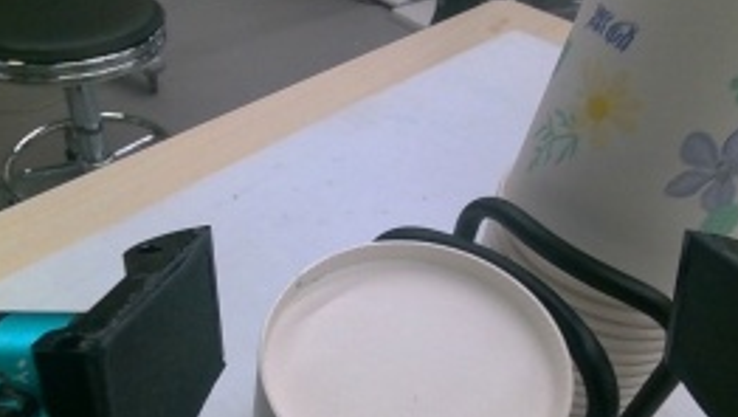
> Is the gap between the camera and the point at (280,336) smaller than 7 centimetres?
No.
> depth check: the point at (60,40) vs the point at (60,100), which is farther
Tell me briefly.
It would be the point at (60,100).
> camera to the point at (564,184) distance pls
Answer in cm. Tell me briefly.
15.1 centimetres, roughly.
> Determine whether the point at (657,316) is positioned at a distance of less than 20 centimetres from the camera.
Yes.
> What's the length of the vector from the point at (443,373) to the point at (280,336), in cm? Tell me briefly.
3.0 centimetres or so.
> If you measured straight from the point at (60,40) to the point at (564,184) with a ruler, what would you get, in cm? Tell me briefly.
I get 96.1 centimetres.
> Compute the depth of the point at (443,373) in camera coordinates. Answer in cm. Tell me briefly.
The depth is 10.6 centimetres.
